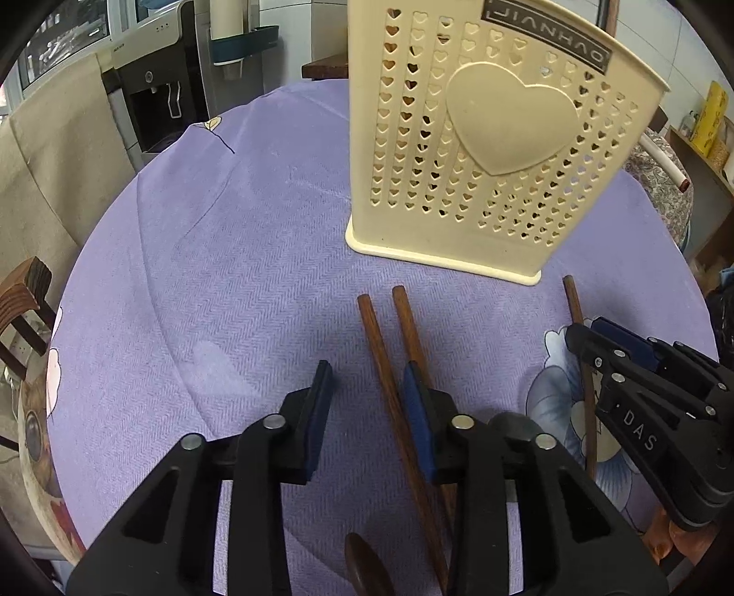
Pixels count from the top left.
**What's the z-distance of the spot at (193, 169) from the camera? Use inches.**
8.4

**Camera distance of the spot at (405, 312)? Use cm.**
14.5

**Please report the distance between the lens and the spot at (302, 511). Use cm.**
9.2

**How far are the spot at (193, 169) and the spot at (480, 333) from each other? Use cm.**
27.7

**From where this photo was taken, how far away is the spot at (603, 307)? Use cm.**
15.8

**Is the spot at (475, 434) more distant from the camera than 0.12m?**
no

